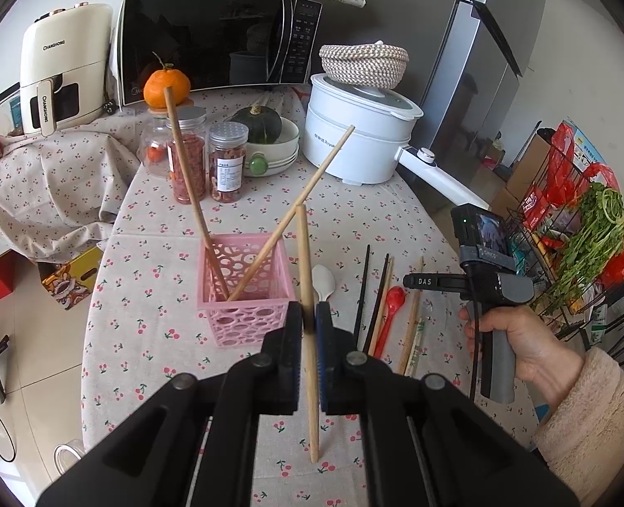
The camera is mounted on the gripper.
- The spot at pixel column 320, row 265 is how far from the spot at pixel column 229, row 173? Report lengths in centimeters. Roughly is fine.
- 19 centimeters
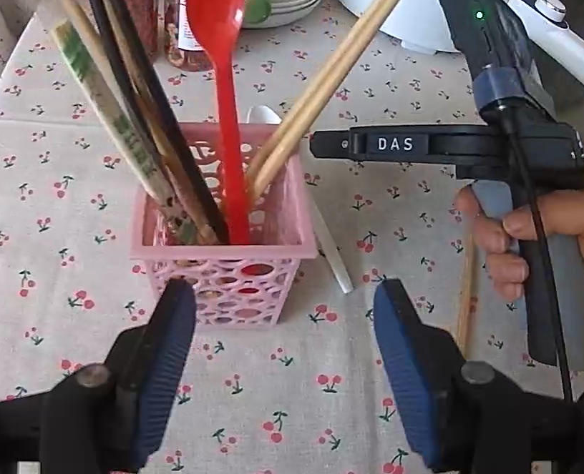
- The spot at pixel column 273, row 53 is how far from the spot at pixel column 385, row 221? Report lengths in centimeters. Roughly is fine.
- 20 centimeters
